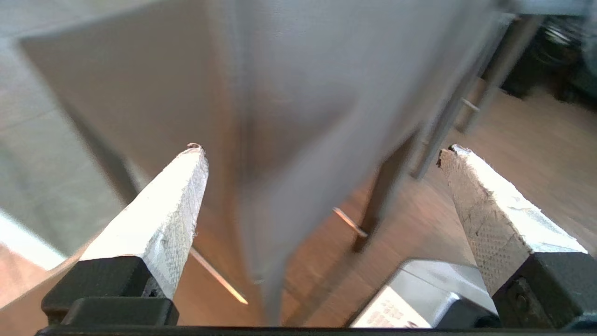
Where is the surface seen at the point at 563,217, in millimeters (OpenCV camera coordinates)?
(888, 149, 1008)

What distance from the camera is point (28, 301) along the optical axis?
682 mm

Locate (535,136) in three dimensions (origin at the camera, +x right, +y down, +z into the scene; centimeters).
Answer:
(96.5, -15.1, 122.3)

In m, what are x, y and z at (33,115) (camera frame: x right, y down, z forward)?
(-0.927, -0.202, 1.037)

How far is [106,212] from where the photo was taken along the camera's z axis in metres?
0.85

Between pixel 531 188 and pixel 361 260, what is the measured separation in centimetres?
71.1

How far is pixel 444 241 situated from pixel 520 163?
19.84 inches

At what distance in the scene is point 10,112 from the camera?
1034mm

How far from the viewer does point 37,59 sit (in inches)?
13.29

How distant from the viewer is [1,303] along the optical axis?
0.68m

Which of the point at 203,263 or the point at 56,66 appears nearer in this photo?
the point at 56,66

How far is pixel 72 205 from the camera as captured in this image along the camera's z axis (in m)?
0.85

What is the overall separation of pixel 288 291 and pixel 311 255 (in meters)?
0.12

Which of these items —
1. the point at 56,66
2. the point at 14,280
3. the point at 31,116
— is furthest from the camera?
the point at 31,116

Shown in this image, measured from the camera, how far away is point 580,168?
1.16m

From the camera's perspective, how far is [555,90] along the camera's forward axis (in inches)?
53.43

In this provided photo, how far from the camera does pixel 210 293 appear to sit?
0.74m

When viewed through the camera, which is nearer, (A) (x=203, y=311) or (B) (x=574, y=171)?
(A) (x=203, y=311)

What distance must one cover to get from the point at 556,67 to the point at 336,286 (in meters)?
1.25

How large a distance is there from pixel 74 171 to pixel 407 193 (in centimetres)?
106.1

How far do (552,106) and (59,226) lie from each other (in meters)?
1.94

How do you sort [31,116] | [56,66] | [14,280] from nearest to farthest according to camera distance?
[56,66] < [14,280] < [31,116]
